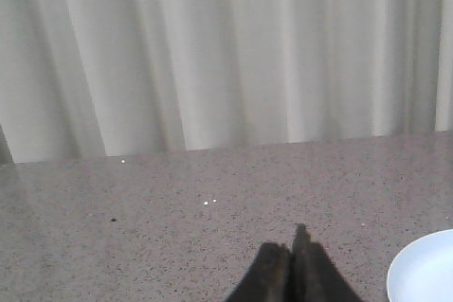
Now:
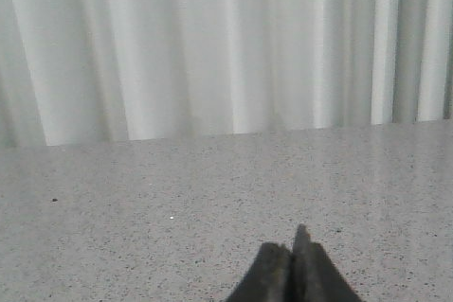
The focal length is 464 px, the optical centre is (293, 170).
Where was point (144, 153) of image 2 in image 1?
[200, 166]
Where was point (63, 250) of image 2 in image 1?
[122, 279]
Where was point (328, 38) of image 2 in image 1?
[389, 42]
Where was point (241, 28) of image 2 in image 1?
[297, 35]
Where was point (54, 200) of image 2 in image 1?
[113, 219]
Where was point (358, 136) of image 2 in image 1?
[421, 147]
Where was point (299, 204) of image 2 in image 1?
[360, 230]
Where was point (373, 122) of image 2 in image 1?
[438, 129]
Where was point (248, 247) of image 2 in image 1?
hidden
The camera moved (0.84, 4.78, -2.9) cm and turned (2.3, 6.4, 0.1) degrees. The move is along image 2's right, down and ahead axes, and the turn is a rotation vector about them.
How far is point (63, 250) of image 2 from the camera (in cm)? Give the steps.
Match in image 1: (122, 279)
Lens distortion: small
With the camera's turn undone = (122, 279) rotated by (-2.3, -6.4, -0.1) degrees = (58, 305)
Shift in y = 305 - 250 = 55 px
Pixels from centre = 305 - 170 = 135 px
Depth = (focal length × move down - pixels from centre × move ahead) / shift = (464 × 4.78 - 135 × (-2.9)) / 55 = (2217.92 - (-391.5)) / 55 = 2609.42 / 55 = 47.4 cm
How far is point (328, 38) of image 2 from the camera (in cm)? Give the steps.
Match in image 1: (389, 42)
Lens distortion: small
With the camera's turn undone = (389, 42) rotated by (-2.3, -6.4, -0.1) degrees = (335, 64)
Shift in y = 64 - 38 = 26 px
Pixels from centre = 64 - 170 = -106 px
Depth = (focal length × move down - pixels from centre × move ahead) / shift = (464 × 4.78 - (-106) × (-2.9)) / 26 = (2217.92 - 307.4) / 26 = 1910.52 / 26 = 73.5 cm
